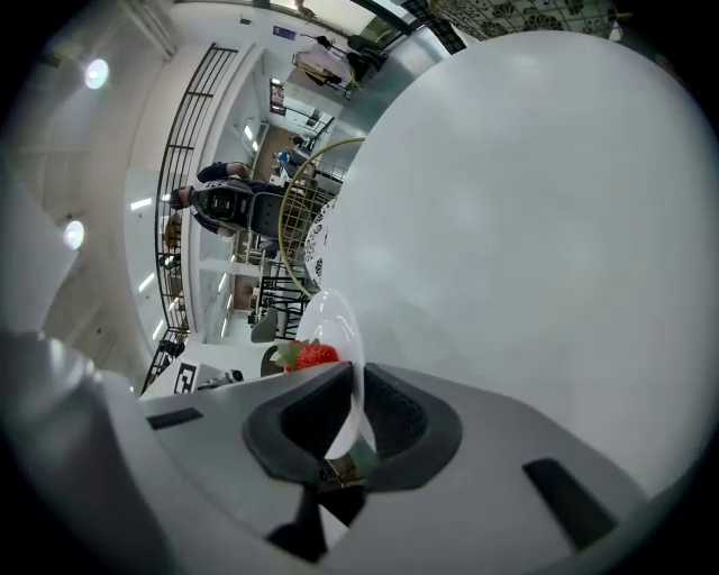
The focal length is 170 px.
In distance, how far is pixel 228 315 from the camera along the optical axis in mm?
4707

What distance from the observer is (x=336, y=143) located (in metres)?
0.427

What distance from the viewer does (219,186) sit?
86.6 centimetres

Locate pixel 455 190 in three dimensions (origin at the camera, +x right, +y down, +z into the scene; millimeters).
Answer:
(68, -64, 100)

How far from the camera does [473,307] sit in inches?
3.30

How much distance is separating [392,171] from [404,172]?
0.074 ft

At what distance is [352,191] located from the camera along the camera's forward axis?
0.791ft

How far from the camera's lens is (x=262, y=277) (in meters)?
2.361

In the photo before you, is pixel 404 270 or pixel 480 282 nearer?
pixel 480 282

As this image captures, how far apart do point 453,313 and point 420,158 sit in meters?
0.136

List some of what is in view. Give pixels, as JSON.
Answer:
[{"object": "strawberry", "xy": [310, 355]}]

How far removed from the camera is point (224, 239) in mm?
3600

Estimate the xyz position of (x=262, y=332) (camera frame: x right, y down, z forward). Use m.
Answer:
(-1.056, 0.555, 1.701)

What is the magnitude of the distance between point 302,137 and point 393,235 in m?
6.125

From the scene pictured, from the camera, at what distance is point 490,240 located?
0.260 feet

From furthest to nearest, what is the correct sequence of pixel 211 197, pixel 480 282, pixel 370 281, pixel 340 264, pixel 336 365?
pixel 211 197
pixel 340 264
pixel 370 281
pixel 336 365
pixel 480 282

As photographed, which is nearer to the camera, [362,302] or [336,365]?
[336,365]

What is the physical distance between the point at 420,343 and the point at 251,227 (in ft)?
4.426
